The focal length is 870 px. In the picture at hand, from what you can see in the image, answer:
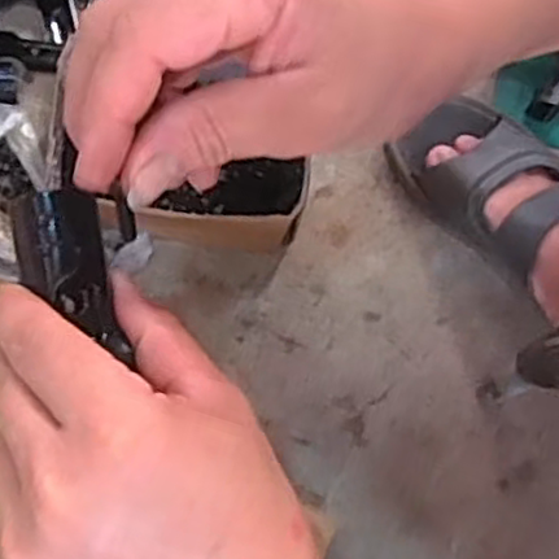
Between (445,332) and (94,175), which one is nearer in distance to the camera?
(94,175)

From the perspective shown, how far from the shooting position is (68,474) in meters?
0.241

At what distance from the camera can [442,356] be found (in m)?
0.742

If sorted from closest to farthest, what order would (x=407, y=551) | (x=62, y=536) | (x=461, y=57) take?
(x=62, y=536), (x=461, y=57), (x=407, y=551)

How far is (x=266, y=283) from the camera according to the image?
29.06 inches

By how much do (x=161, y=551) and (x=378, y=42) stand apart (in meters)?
0.158

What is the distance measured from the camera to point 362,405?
0.725 metres

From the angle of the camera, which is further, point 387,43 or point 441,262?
point 441,262

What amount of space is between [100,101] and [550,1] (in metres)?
0.153

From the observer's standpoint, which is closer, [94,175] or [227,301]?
[94,175]

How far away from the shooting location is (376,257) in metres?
0.754

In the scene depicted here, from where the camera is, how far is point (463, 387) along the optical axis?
2.423 ft

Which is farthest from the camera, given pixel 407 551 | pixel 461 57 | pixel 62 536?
pixel 407 551

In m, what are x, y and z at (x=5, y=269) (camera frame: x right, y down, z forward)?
(-0.221, -0.008, 0.685)

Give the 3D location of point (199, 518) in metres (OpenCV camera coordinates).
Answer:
(-0.023, 0.067, 0.251)

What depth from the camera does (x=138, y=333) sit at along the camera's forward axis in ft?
0.988

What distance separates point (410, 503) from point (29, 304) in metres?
0.500

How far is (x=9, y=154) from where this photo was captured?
0.725 m

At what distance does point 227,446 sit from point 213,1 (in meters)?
0.129

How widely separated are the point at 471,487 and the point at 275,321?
0.201m

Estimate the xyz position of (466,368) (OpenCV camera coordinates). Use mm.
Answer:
(150, 72, 743)

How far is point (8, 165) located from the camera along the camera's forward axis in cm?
72.5

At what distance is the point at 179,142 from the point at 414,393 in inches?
19.87
